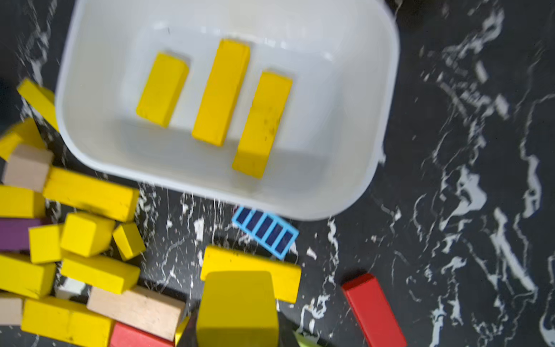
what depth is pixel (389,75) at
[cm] around 18.6cm
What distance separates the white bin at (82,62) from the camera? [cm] around 17.9cm
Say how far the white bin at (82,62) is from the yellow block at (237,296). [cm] around 21.5cm
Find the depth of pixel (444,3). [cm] around 26.8cm
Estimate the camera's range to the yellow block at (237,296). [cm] around 8.1cm
